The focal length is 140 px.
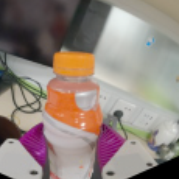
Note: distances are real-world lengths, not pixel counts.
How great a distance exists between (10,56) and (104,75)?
0.377m

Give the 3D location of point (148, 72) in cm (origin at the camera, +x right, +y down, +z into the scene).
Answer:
(21.8, -5.4, 46.2)

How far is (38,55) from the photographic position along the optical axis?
1.267 ft

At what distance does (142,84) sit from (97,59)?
0.638 ft

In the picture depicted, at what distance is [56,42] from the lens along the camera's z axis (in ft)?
1.241

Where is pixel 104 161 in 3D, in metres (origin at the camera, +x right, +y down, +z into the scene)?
(0.012, 0.049, 0.082)

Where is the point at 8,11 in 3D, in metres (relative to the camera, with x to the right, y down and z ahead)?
(-0.227, -0.215, 0.288)

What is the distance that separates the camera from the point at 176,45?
0.407 m

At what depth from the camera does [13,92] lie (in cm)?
44.2

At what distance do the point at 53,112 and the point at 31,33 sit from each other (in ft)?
1.086

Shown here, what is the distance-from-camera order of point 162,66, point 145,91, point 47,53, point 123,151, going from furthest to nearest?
point 145,91, point 162,66, point 47,53, point 123,151

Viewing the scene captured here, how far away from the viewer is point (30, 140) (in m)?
0.100

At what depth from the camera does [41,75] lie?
485mm

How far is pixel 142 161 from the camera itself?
0.076 metres

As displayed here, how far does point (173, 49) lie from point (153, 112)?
25.4cm

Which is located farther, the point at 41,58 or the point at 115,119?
the point at 115,119

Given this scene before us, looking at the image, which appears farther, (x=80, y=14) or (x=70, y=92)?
(x=80, y=14)

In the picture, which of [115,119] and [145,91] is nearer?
[115,119]

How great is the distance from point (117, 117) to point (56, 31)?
36.0 cm

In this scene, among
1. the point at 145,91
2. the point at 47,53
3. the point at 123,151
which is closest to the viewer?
the point at 123,151

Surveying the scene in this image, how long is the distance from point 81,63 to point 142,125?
0.522 metres

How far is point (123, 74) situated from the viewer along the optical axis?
47.2cm

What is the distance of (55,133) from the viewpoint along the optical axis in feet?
0.337
